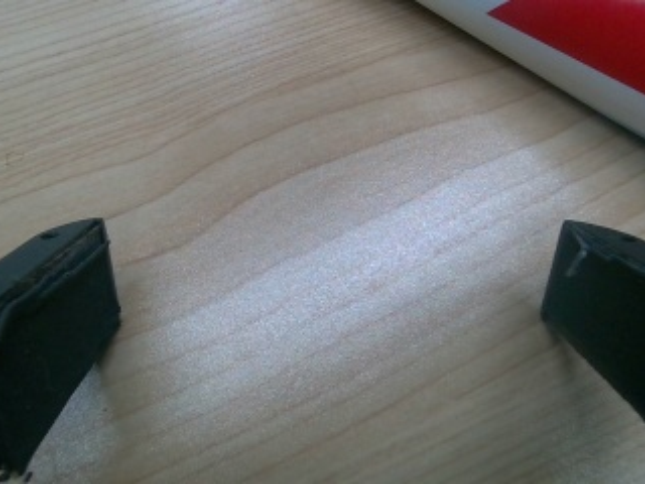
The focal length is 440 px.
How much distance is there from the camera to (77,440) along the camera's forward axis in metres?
0.085

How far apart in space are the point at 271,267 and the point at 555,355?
0.066 m

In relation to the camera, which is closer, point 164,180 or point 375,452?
point 375,452

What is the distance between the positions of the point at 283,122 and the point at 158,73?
39 millimetres

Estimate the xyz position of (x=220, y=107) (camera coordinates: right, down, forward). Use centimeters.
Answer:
(-2.8, -3.6, 11.8)

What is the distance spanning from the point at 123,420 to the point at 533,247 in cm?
10.0

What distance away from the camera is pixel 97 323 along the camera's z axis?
7.6cm

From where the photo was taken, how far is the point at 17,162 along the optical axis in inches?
4.23

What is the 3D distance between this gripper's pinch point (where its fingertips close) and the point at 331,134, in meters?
0.031

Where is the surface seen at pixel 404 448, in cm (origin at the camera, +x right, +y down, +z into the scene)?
(1.6, 4.2, 8.8)

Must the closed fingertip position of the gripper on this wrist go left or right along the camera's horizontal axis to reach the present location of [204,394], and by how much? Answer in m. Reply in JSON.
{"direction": "left", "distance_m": 0.029}

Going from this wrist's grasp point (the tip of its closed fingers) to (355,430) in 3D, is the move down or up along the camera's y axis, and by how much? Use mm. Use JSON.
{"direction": "down", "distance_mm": 36}

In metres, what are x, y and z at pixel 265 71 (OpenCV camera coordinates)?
(-0.016, -0.048, 0.123)

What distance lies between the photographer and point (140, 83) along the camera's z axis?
4.69 inches

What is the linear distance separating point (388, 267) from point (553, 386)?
0.043 m

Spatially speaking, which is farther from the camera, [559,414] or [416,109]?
[416,109]

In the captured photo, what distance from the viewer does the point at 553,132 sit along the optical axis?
0.397ft

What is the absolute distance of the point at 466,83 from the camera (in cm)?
12.6

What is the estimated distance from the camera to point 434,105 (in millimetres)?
122

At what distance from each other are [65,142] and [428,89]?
0.325 ft

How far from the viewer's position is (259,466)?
3.36 inches

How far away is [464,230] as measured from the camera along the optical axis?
0.354ft

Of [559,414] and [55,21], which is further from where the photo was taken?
[55,21]

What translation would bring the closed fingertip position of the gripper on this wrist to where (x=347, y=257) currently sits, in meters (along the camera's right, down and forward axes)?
(0.001, 0.002, -0.009)

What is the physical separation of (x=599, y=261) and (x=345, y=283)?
49 mm
